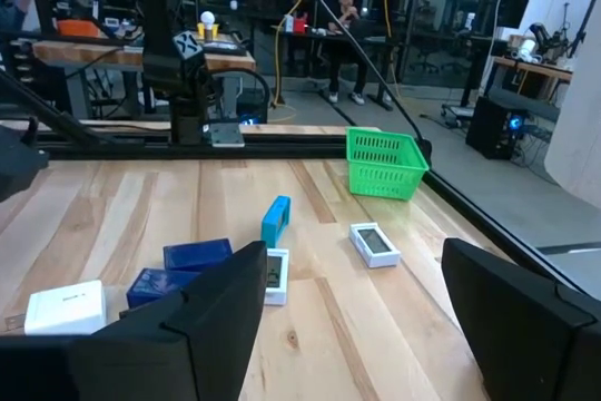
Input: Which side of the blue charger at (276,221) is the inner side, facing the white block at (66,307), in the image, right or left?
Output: left
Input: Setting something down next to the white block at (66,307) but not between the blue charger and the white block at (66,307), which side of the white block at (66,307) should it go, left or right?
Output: left
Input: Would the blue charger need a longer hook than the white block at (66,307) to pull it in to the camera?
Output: yes
